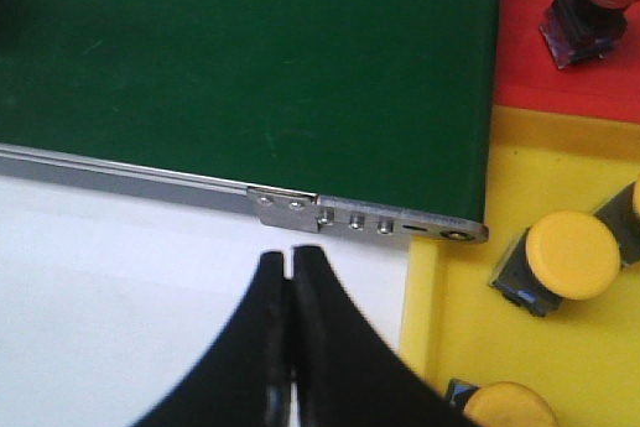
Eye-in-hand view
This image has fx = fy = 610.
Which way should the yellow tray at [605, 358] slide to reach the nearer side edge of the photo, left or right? Right
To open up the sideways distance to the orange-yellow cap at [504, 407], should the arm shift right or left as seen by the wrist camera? Left
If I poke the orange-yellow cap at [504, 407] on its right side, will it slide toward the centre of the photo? Yes
